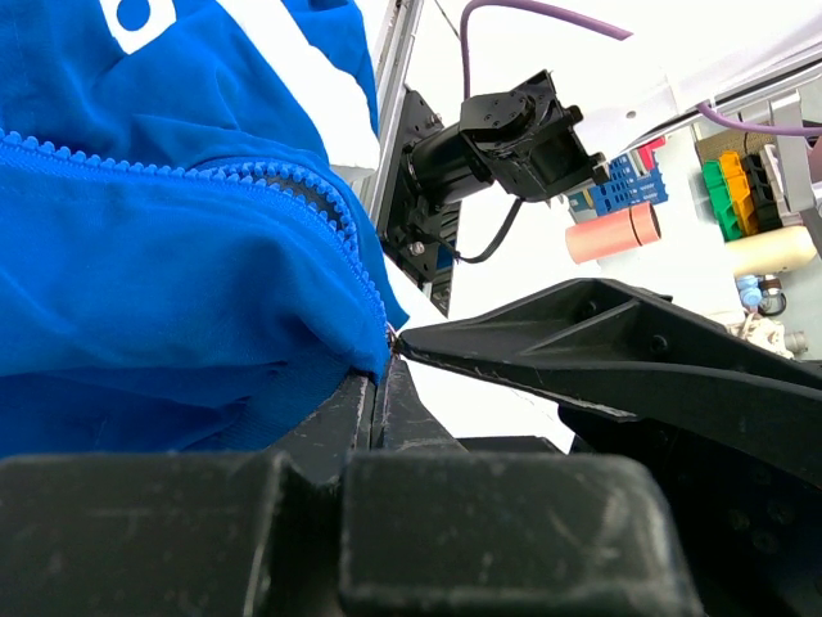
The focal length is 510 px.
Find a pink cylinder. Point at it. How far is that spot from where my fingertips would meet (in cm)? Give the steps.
Where the fingertips would meet: at (383, 370), depth ≈ 14.9 cm
Pink cylinder: at (623, 230), depth ≈ 76.8 cm
Forward = object depth − fingertip depth = 76.8 − 14.9 = 61.9 cm
Right of the fingertips ≈ 34.5 cm
Down from the fingertips ≈ -14.3 cm
Straight-line distance = √(forward² + right² + down²) = √(61.9² + 34.5² + (-14.3)²) = 72.3 cm
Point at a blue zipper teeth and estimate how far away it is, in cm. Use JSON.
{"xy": [278, 176], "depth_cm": 13.3}
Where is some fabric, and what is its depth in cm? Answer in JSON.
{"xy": [186, 314], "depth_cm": 11.5}
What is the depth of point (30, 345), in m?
0.105
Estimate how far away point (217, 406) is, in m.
0.145
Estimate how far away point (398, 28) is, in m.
0.545
